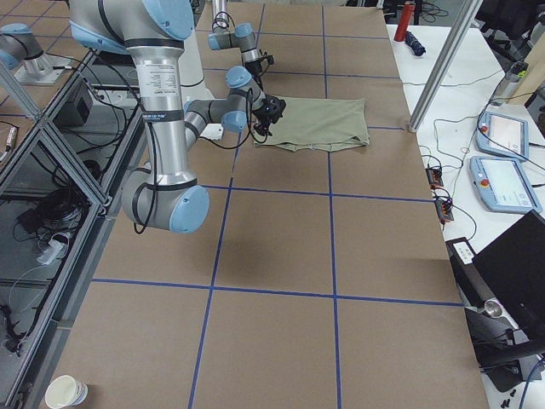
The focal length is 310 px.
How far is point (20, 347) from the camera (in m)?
1.57
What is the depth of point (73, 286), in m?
1.88
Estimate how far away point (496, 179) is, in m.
1.37
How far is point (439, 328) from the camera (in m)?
0.95
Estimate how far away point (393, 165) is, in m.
1.32
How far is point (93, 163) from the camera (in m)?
2.25
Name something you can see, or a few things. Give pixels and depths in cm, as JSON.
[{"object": "red cylinder bottle", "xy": [406, 13], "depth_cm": 195.4}, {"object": "black laptop", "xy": [512, 266], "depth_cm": 87.5}, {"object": "aluminium frame post", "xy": [468, 13], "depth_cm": 101.2}]
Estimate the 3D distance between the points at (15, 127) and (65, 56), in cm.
59.1
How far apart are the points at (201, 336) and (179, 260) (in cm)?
26.4
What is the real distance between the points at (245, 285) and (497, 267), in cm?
76.0
